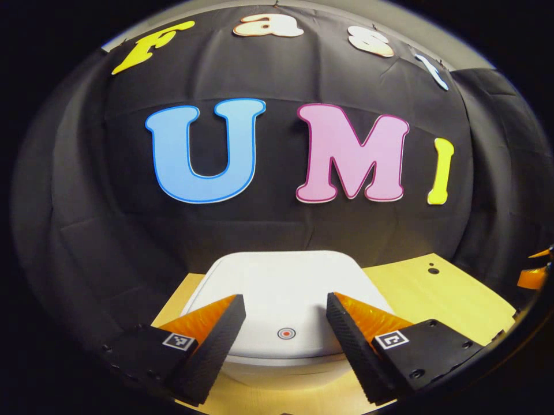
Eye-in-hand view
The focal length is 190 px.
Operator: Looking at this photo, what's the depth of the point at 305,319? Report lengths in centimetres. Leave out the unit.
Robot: 13.3
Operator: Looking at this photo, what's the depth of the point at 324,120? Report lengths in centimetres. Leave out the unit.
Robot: 41.9
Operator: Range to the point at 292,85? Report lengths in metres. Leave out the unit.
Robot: 0.381
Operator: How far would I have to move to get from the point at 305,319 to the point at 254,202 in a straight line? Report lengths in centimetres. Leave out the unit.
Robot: 40.2
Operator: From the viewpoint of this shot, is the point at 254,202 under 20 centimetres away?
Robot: no
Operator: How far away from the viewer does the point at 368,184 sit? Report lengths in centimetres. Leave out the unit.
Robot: 49.6
